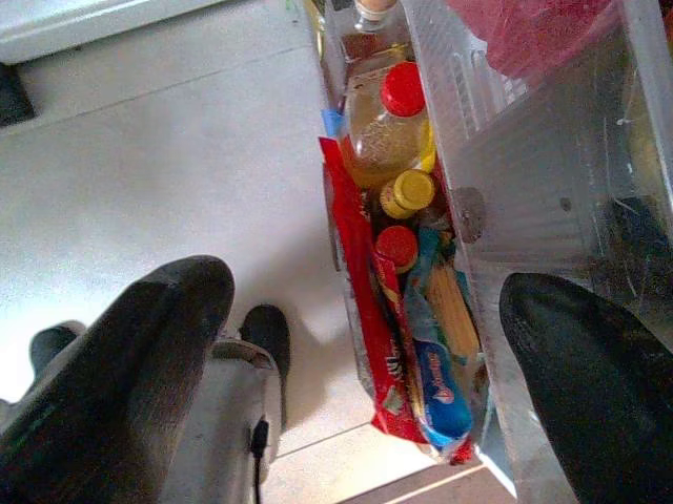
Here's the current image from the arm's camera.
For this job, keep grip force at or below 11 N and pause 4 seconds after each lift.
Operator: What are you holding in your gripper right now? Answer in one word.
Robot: Nothing
Operator: How far is the yellow-capped bottle @ (409,193) from where the picture was taken? Give it in millimetres. Digits only.
Robot: 367
Operator: Find the distance between the surface at (357,173) and the surface at (183,105). Give it in millimetres. Digits only.
Robot: 369
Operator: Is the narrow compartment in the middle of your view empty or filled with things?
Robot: It is filled with bottles and packets.
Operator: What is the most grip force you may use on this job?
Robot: 11 N
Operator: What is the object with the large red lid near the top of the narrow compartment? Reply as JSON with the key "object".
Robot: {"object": "bottle"}
